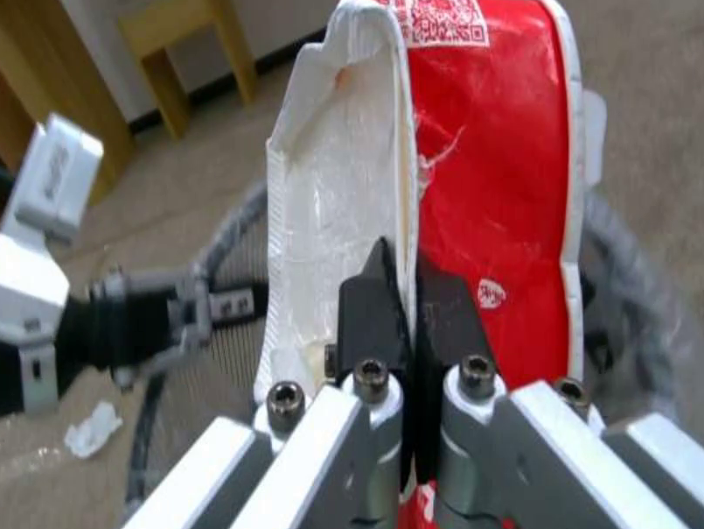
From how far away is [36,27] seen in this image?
1.52 m

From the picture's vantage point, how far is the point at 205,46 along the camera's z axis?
5.918 feet

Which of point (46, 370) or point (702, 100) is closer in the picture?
point (46, 370)

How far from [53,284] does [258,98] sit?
1563 mm

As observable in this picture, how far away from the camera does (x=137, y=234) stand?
4.357 ft

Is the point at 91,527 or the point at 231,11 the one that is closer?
the point at 91,527

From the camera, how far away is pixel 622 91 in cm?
88.1

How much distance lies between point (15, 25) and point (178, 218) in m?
0.80

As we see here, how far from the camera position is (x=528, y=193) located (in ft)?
0.50

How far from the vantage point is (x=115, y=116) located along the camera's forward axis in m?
1.78

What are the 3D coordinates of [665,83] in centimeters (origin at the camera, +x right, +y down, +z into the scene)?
(63.3, -27.3, 84.4)

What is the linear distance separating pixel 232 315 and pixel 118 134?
182.7 cm

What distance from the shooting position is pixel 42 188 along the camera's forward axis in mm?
196

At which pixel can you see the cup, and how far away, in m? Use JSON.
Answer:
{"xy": [477, 155], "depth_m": 0.150}

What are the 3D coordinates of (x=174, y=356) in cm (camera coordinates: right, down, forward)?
(-8.9, 3.5, 21.5)

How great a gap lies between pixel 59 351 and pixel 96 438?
779mm

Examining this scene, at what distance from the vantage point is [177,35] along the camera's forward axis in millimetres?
1545

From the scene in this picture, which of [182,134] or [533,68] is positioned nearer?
[533,68]
